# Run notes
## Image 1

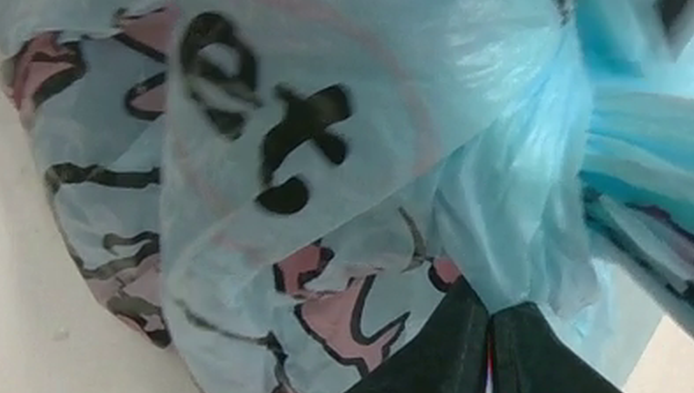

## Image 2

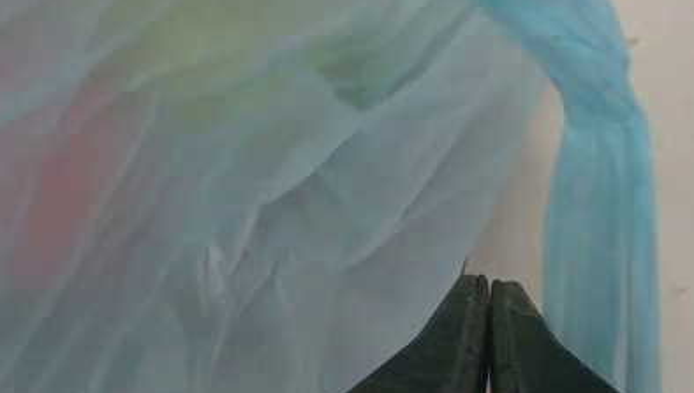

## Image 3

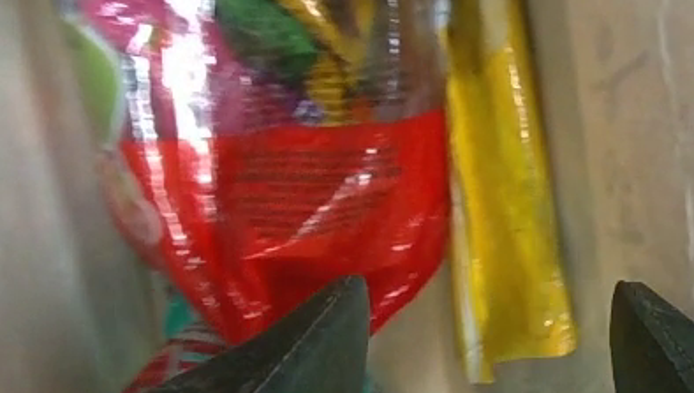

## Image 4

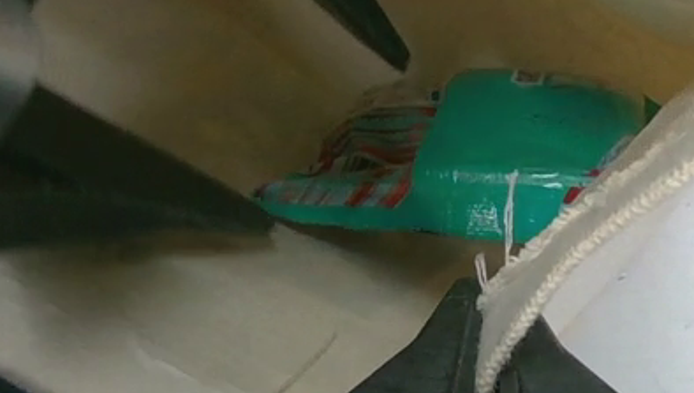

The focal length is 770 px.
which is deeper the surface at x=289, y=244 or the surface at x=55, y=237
The surface at x=289, y=244.
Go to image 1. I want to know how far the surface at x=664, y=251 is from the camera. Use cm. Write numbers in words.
Ten centimetres.
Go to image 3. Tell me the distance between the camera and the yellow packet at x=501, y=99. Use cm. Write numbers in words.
Twenty centimetres.
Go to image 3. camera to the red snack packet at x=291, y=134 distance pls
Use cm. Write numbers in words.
Twenty centimetres.
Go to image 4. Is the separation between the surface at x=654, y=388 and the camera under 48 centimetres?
Yes.
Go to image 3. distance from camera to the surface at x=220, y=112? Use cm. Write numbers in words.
Twenty-one centimetres.
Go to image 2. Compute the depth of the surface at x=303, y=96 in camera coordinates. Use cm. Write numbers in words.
Thirty centimetres.
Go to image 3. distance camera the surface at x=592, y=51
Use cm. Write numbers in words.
Seventeen centimetres.
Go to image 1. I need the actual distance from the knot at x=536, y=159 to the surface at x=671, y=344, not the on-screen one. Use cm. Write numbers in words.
Thirty-three centimetres.
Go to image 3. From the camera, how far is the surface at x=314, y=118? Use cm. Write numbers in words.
Twenty centimetres.
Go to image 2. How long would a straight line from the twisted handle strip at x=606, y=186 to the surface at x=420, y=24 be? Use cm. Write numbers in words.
Ten centimetres.
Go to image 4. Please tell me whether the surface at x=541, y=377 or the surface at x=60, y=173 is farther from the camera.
The surface at x=60, y=173.
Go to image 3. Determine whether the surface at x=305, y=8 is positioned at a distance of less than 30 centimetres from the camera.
Yes.
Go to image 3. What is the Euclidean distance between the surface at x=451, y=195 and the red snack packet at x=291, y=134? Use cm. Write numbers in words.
Four centimetres.
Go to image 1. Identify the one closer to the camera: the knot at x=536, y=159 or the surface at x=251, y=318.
The knot at x=536, y=159.
